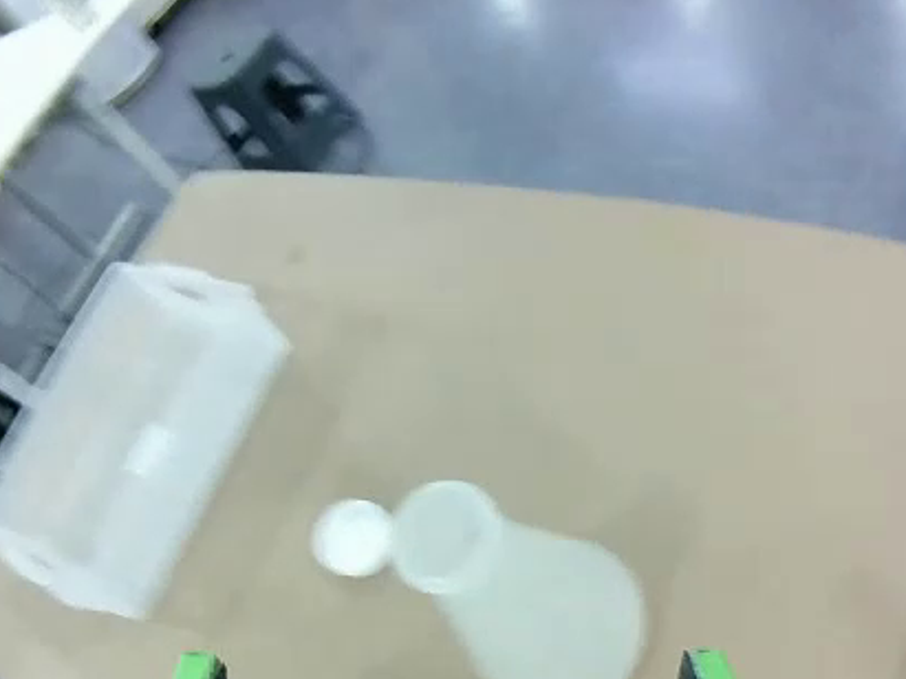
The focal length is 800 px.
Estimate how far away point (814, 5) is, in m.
1.82
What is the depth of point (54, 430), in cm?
71.3
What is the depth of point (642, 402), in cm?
49.8
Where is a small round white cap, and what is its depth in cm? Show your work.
Location: (351, 536)
Opposite edges: (352, 499), (352, 576)
Span in pixels = 576 − 499 = 77 px
Physical span ≈ 5.5 cm
Distance from the camera = focal length × physical span / span in pixels = 800 × 5.5 / 77 = 57.1 cm
